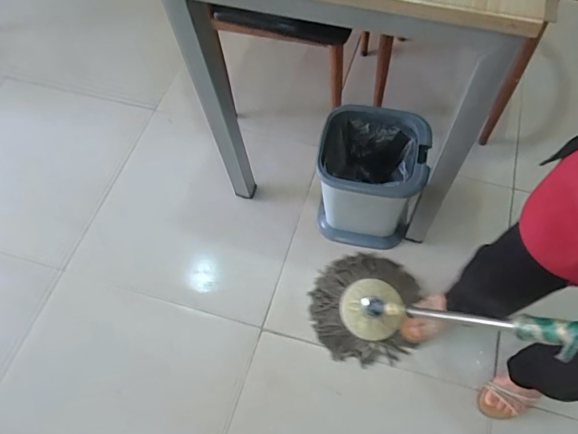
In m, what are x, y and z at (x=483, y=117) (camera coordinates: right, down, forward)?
(0.357, -0.183, 0.769)

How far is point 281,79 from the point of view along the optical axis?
1376 millimetres

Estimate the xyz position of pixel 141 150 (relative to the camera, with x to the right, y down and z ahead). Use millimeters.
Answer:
(-457, -207, 1375)

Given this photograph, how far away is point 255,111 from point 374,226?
565mm

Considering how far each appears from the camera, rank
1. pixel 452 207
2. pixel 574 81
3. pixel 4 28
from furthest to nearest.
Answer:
1. pixel 4 28
2. pixel 574 81
3. pixel 452 207

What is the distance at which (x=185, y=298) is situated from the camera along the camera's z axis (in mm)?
1179

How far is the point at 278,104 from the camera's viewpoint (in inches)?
56.22

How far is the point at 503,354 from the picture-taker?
1015 millimetres

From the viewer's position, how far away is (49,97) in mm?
1615

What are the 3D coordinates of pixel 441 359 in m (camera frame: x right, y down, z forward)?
(0.380, 0.354, 1.047)

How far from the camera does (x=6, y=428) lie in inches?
42.83

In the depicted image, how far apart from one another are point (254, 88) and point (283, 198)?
1.215 feet

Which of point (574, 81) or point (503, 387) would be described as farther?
point (574, 81)

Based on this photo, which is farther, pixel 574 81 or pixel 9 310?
pixel 574 81

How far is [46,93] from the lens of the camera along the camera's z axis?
159.7cm

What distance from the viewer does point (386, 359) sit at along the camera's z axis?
1067mm

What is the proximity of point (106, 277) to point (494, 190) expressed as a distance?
1160 mm

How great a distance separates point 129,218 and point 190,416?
0.593 meters

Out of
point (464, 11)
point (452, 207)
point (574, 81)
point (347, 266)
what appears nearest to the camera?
point (464, 11)

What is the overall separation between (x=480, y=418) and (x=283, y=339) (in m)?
0.511

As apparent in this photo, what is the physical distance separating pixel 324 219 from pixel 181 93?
666 millimetres

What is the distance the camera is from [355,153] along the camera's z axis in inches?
44.27
